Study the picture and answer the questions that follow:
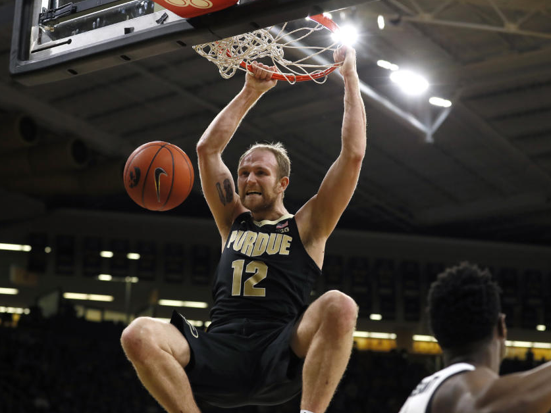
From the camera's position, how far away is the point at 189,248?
64.0ft

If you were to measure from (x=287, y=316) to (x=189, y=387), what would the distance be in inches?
25.6

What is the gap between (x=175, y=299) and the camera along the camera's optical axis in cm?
1897

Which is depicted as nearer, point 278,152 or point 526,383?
point 526,383

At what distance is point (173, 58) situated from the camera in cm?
1288

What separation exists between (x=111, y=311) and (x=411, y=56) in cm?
968

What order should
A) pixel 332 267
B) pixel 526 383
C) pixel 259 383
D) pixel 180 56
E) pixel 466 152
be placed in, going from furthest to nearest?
pixel 332 267 > pixel 466 152 > pixel 180 56 > pixel 259 383 > pixel 526 383

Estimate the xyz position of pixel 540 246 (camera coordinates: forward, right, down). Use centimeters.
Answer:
(2090, 698, 105)

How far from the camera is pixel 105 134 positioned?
15718 mm

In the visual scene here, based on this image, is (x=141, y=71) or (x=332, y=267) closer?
(x=141, y=71)

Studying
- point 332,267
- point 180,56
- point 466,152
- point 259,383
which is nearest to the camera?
point 259,383

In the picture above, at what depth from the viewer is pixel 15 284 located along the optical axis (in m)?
18.4

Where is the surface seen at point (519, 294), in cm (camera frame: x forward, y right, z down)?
(2008, 617, 223)

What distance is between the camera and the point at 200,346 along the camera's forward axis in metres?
3.85

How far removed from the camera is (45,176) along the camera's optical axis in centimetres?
1599

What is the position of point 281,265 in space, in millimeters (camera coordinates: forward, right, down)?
(4062, 30, 303)

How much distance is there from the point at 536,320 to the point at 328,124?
848 centimetres

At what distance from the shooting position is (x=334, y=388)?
11.8ft

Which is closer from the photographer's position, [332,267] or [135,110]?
[135,110]

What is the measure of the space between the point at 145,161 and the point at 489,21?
7954 mm

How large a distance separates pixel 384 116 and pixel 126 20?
10.7 metres

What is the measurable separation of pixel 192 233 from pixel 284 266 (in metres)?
15.9

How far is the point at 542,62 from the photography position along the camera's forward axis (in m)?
12.4
